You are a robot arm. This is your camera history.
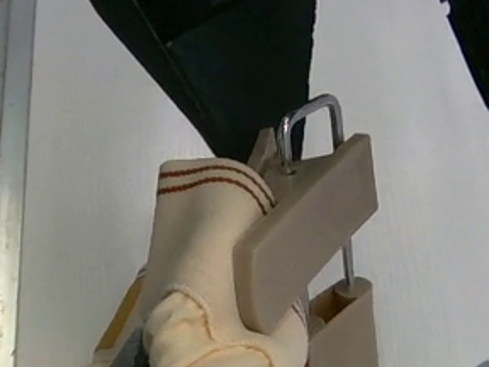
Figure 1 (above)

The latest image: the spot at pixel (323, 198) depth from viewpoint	6 inches
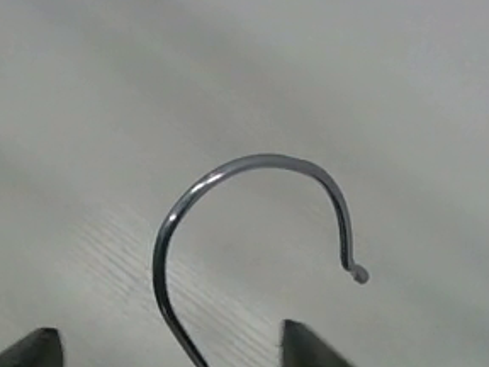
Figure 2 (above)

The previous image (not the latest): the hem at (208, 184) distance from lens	6 inches
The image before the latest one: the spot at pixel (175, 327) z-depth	5 inches
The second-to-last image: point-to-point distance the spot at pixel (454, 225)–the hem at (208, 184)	11 inches
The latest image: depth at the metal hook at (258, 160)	17 inches
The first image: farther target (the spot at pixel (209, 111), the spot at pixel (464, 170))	the spot at pixel (464, 170)
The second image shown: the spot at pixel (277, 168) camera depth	17 inches
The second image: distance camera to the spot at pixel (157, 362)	15 inches
